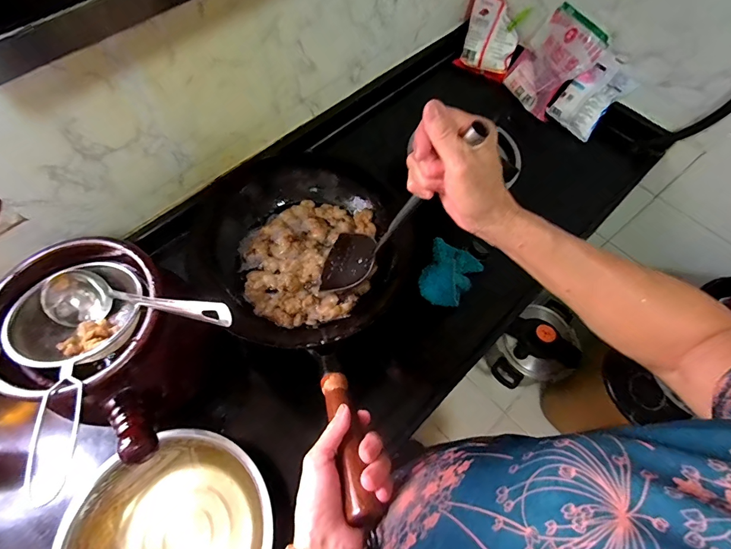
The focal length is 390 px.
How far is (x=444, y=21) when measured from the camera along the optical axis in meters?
0.980

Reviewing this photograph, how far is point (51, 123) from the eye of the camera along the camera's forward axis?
1.598ft

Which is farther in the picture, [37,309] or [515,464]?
[37,309]

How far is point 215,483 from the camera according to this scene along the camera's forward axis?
54.0 cm

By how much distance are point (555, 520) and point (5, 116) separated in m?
0.640

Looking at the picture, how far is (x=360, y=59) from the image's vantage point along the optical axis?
2.721ft

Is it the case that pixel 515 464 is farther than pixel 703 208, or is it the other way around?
pixel 703 208

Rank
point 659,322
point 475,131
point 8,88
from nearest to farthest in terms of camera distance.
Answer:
point 475,131, point 659,322, point 8,88

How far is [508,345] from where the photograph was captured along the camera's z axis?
1320 millimetres

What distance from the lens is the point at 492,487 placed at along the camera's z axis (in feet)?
0.887

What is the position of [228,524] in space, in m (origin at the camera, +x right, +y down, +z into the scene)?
(-0.178, 0.326, 0.517)

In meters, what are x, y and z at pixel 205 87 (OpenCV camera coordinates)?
(-0.245, -0.287, 0.601)

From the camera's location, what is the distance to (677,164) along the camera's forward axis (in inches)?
35.21

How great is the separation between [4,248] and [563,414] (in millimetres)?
1560

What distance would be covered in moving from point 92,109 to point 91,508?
50.5 centimetres

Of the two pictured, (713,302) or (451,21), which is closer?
(713,302)

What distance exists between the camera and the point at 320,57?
0.735 meters

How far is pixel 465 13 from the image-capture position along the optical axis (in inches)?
39.61

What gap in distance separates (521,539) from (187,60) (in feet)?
2.154

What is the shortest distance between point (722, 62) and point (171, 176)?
1043 mm

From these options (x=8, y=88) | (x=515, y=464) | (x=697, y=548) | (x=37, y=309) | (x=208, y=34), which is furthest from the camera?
(x=208, y=34)

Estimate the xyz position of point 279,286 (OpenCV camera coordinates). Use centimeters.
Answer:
(-13.1, 1.8, 60.5)

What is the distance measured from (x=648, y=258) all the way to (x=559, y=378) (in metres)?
0.469
